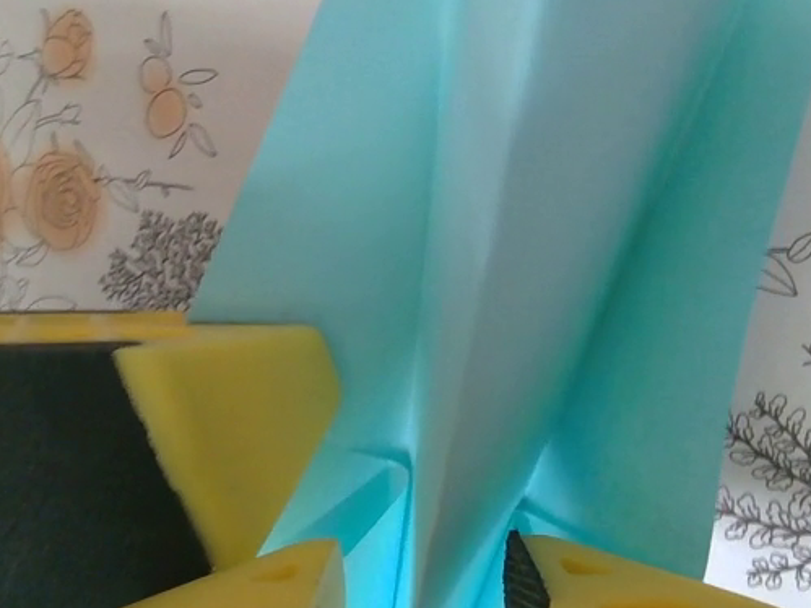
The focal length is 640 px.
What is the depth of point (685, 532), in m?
0.114
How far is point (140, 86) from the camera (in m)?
0.156
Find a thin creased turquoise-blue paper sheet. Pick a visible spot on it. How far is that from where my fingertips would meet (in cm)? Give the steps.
Where the fingertips would meet: pixel (429, 564), depth: about 9.3 cm
Thin creased turquoise-blue paper sheet: pixel (516, 184), depth: about 10.2 cm
Ahead = object depth - fingertip depth = 10.2 - 9.3 = 0.9 cm
Right of the fingertips: about 1.4 cm
Down from the fingertips: about -5.8 cm
Total distance = sqrt(ahead^2 + right^2 + down^2) = sqrt(0.9^2 + 1.4^2 + (-5.8)^2) = 6.0 cm
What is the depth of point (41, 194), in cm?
17.3
